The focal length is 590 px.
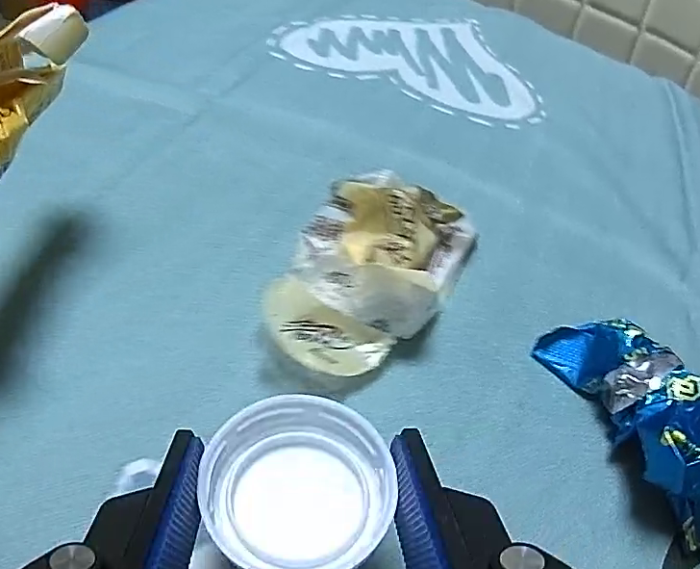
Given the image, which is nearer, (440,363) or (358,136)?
(440,363)

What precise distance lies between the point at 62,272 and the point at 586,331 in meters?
0.185

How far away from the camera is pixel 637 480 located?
172mm

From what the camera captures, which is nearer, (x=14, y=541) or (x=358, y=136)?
(x=14, y=541)

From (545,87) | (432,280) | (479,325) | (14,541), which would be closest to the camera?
(14,541)

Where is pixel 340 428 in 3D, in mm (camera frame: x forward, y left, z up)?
(125, 2, -31)

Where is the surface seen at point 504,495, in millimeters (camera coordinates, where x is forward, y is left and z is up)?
(163, -46, -61)

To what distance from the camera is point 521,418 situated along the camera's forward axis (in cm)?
18.3

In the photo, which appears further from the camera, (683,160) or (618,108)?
(618,108)

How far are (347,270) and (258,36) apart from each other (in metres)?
0.223

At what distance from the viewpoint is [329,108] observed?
29.1 centimetres

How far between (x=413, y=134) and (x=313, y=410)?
0.193 m

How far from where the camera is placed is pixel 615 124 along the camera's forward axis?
13.35 inches

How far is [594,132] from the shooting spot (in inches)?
12.80

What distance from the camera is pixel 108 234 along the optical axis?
21.0 centimetres

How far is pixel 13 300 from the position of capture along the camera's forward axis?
0.595 ft

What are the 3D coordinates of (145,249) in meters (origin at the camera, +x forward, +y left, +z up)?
(0.207, 0.074, 0.013)

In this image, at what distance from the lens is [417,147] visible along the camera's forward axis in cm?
27.8

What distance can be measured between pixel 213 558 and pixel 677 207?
28.6 centimetres

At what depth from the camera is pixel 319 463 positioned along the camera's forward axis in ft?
0.399

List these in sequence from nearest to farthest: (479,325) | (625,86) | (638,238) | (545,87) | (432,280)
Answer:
1. (432,280)
2. (479,325)
3. (638,238)
4. (545,87)
5. (625,86)

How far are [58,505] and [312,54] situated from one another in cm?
28.1

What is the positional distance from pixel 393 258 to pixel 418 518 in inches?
4.09
